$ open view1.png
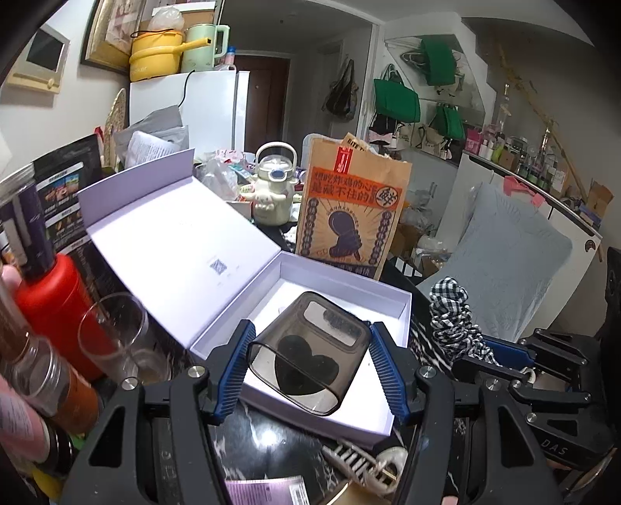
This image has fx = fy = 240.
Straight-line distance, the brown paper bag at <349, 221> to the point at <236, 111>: 81.5 centimeters.
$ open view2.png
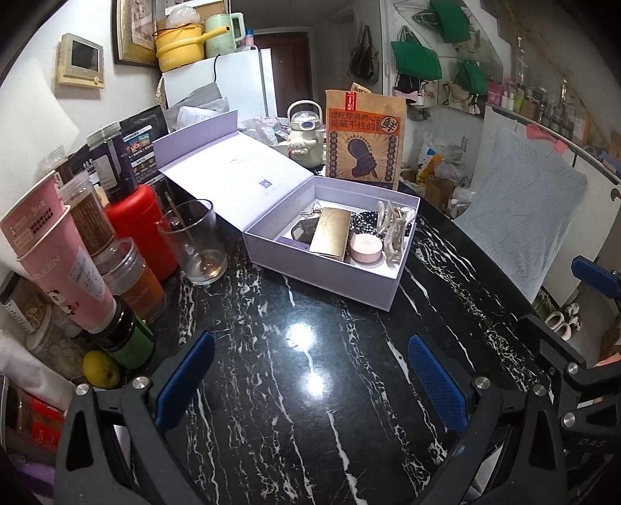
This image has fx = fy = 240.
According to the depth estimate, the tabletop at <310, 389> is 22.6 centimeters from the camera.
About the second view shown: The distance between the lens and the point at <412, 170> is 203.3 centimeters.
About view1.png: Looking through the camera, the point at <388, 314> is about 36.5 centimeters away.
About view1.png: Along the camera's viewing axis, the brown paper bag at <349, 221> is 35.6 centimeters out.
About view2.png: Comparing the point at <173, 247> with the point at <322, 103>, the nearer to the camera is the point at <173, 247>.
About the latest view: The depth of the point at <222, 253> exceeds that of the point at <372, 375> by 11.3 centimeters.
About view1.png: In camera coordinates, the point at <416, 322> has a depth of 36.4 centimeters.
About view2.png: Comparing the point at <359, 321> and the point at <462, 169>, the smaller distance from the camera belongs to the point at <359, 321>.
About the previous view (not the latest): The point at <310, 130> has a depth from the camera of 268.5 centimeters.
